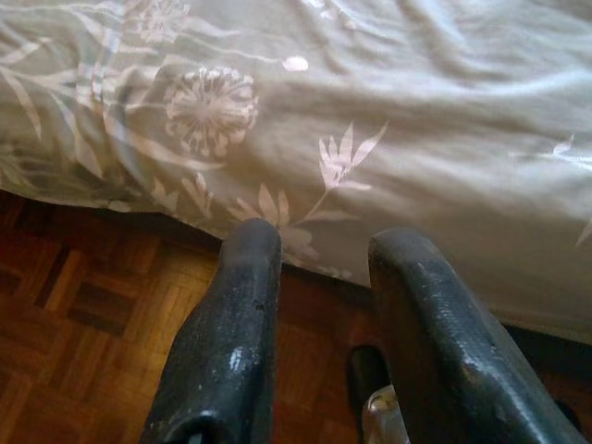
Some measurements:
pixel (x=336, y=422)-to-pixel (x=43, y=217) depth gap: 200 mm
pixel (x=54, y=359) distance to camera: 747 mm
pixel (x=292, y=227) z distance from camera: 322 mm
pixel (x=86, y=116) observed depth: 338 mm
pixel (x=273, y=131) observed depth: 304 mm
